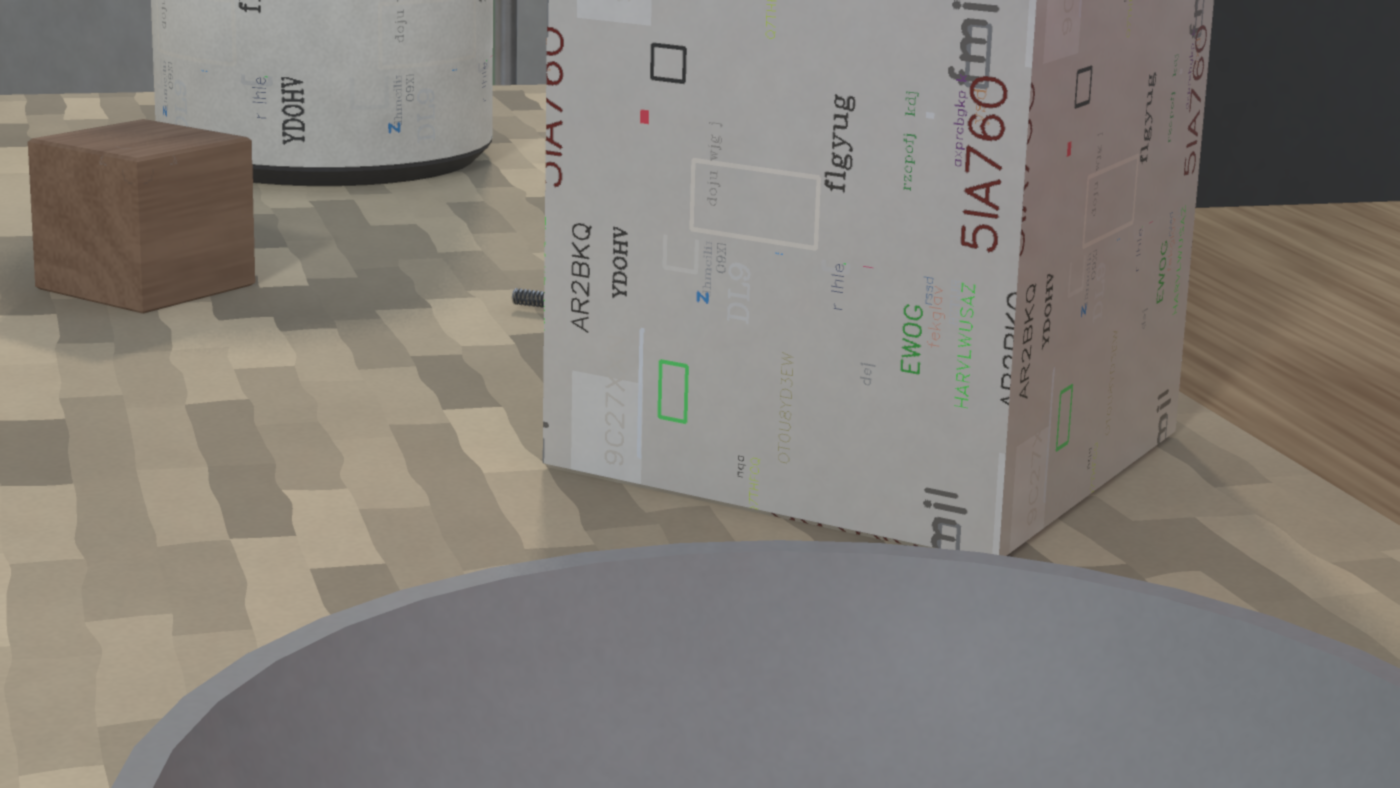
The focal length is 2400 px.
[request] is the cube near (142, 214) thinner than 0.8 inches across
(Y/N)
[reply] N
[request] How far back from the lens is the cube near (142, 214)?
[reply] Roughly 15.7 inches
